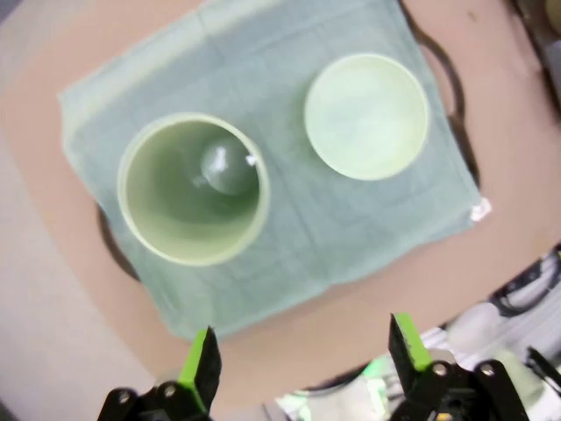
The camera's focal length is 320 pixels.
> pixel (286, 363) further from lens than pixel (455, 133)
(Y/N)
Y
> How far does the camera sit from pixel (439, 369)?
0.087m
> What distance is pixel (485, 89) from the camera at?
0.307m
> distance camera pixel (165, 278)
0.349m
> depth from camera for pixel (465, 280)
0.372m
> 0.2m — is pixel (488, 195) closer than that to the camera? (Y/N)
N
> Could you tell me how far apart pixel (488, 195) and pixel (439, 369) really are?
0.338m
